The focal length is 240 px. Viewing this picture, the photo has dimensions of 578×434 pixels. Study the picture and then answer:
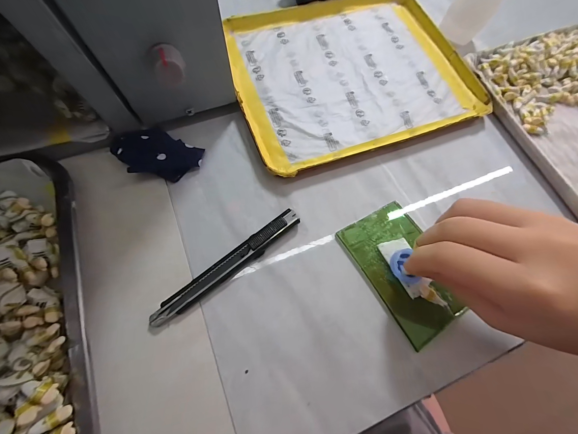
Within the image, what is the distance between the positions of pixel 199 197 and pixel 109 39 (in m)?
0.120

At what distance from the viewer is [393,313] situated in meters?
0.191

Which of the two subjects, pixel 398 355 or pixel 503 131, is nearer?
pixel 398 355

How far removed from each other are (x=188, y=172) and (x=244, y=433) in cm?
20.3

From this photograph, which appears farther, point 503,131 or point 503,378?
point 503,378

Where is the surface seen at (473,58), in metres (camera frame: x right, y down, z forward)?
(0.199, -0.171, 0.264)

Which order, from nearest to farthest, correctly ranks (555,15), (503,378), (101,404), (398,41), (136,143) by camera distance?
(101,404)
(136,143)
(398,41)
(555,15)
(503,378)

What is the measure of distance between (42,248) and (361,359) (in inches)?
9.92

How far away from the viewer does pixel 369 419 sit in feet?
0.559

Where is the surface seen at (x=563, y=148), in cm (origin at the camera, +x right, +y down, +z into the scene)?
(27.6, -6.9, 24.6)

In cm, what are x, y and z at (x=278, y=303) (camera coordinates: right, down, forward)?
(-0.8, 6.7, 19.1)

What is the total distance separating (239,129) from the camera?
0.241m

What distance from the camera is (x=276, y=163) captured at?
228 mm

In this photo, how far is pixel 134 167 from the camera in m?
0.212

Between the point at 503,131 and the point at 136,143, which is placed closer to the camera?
the point at 136,143

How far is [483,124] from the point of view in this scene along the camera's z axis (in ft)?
0.842

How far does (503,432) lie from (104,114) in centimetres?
130.5

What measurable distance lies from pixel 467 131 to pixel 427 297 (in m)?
0.183

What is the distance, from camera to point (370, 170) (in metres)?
0.233

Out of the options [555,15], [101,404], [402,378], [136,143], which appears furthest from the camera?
[555,15]

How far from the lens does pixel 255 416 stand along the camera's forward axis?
6.49 inches

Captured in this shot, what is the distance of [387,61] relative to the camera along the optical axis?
27.5cm

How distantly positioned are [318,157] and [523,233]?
0.156 m
